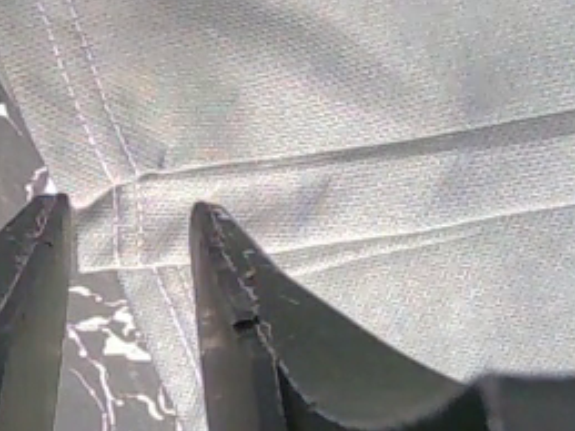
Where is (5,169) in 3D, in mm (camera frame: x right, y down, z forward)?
(-75, -12, 222)

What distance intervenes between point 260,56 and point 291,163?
27mm

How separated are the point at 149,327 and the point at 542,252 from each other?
0.331ft

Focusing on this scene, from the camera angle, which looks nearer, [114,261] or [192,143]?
[192,143]

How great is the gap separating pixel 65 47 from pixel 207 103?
3.5 centimetres

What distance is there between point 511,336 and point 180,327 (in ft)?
0.273

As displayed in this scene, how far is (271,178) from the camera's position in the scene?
20.5cm

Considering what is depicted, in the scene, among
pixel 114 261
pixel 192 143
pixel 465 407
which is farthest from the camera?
pixel 114 261

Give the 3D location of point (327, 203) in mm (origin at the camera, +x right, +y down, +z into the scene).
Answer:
(9, -3, 206)

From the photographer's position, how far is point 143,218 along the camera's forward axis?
0.693ft

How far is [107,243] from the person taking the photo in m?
0.215

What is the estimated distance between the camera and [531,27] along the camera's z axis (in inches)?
7.48

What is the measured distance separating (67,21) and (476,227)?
0.109 meters

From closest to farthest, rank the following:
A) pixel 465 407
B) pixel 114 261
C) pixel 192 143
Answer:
pixel 465 407 < pixel 192 143 < pixel 114 261

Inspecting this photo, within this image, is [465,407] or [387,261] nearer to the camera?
[465,407]

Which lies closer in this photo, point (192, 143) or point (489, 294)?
point (192, 143)

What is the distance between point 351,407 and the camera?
70 millimetres

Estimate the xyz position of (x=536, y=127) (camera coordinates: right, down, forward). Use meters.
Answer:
(0.053, -0.020, 0.198)

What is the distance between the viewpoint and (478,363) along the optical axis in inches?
9.28

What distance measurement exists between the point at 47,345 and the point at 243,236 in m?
0.032

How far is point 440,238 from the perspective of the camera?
220 millimetres

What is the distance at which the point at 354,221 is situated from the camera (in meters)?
0.207

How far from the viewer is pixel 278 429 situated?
66 mm
